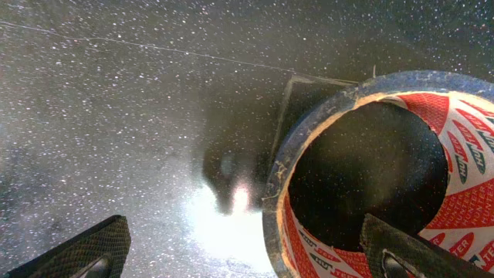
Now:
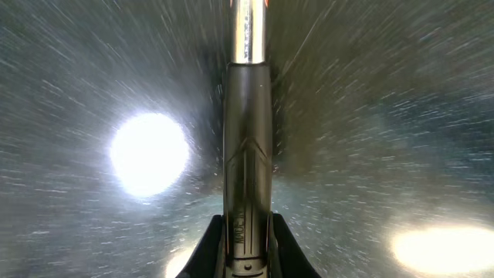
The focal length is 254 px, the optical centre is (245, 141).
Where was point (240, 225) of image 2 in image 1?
moved
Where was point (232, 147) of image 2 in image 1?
moved
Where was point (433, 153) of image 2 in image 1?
out of view
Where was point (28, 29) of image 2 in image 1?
out of view
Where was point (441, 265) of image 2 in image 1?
out of view
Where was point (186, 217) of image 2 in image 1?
out of view
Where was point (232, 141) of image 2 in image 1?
moved
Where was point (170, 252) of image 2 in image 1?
out of view
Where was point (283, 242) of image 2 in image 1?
on the gripper
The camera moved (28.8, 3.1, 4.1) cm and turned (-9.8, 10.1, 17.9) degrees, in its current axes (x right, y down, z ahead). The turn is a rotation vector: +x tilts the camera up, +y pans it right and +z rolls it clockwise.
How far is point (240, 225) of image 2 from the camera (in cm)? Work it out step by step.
Same point in image 1: it moved, so can't triangulate
Depth ≈ 8.7 cm
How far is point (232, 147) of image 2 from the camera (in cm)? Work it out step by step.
Same point in image 1: it moved, so can't triangulate
Depth ≈ 8.7 cm
